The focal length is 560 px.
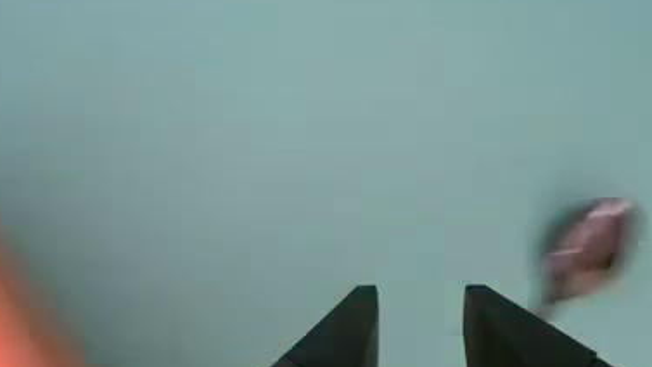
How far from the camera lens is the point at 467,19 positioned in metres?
0.28

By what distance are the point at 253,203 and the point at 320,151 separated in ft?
0.13

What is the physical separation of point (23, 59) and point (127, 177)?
0.212 feet

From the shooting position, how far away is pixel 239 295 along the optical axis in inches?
9.73

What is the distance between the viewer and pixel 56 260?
238 mm

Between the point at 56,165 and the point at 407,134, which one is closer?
the point at 56,165

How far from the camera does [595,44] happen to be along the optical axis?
288 mm

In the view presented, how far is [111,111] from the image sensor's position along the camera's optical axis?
24.8 cm

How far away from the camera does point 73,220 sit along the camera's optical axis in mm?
241

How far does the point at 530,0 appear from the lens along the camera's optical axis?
0.936 feet

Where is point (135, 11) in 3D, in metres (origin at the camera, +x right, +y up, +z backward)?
(-0.083, 0.075, -0.255)

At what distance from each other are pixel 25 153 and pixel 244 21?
0.357 ft

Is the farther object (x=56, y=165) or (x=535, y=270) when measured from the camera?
(x=535, y=270)

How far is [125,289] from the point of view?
0.789ft

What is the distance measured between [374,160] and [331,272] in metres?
0.06

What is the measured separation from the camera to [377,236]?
0.26 m

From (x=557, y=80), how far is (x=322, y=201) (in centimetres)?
13.8

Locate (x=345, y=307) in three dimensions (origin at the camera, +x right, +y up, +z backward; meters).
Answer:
(0.003, -0.021, -0.093)

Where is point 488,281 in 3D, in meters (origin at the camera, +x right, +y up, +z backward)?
(0.079, -0.047, -0.265)

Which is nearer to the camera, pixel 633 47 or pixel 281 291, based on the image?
pixel 281 291

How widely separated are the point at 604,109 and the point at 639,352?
127mm
